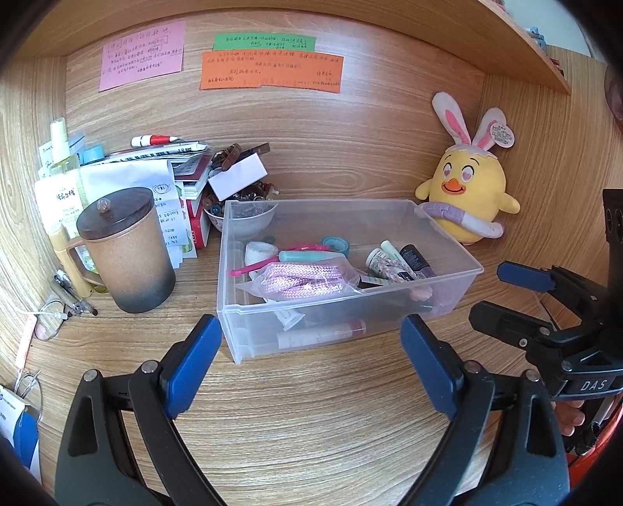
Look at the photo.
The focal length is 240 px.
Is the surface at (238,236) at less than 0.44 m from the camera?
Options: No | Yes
Yes
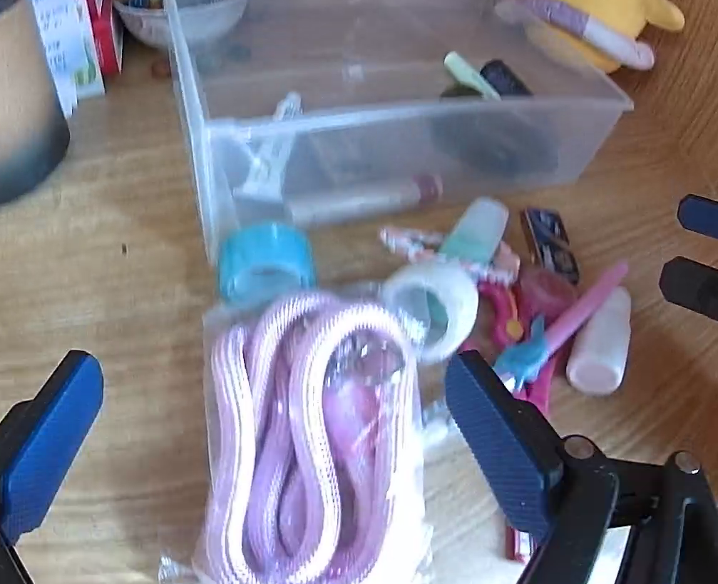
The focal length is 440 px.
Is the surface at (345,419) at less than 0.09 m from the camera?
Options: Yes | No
No
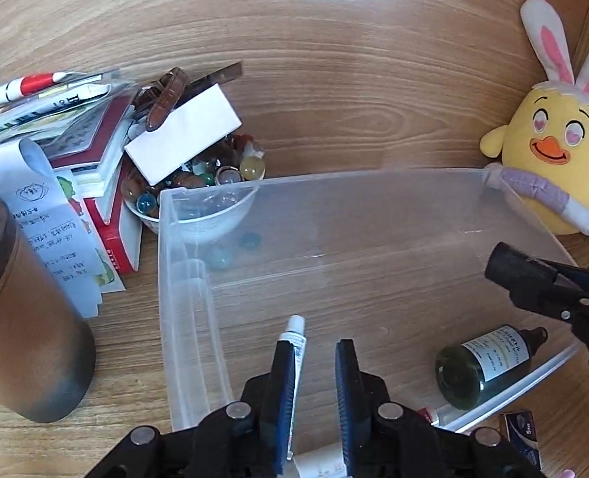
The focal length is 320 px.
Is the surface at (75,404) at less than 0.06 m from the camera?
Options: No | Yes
No
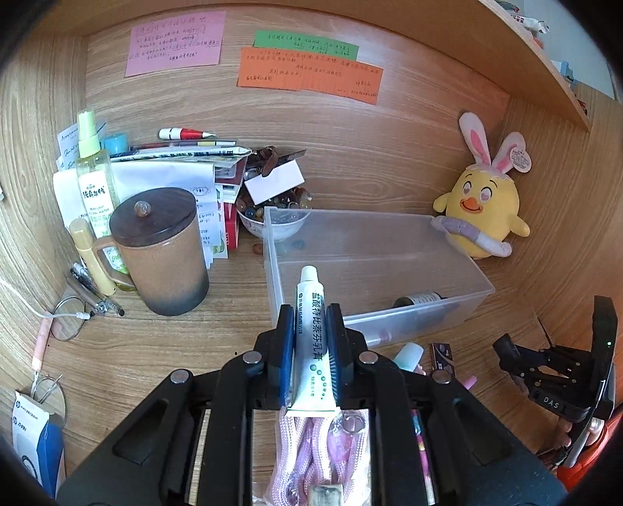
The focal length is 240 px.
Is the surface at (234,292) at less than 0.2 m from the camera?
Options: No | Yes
No
